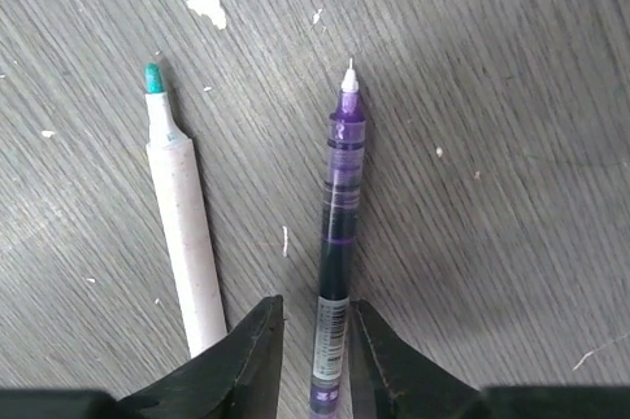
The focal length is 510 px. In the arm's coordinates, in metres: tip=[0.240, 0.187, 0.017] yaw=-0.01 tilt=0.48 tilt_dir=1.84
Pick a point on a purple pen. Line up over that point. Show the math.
Purple pen: at (347, 138)
Where the gripper would land: (314, 307)
Offset right in the image ≈ 0.008 m
Offset up in the image ≈ 0.051 m
Image right, in the arm's axes = (cos(yaw), sin(yaw)) = (cos(-0.01), sin(-0.01)) = (1.000, -0.010)
Image up, in the arm's axes = (-sin(yaw), cos(yaw)) = (0.010, 1.000)
Move = offset right × image right + offset up × image up = 0.008 × (1.000, -0.010) + 0.051 × (0.010, 1.000) = (0.009, 0.051) m
Goal = tip + move = (0.240, 0.187) + (0.009, 0.051) = (0.249, 0.238) m
Length of the move = √(0.009² + 0.051²) = 0.052 m
Lined up before moving (within 0.02 m)? 0.052 ≥ 0.02, so no
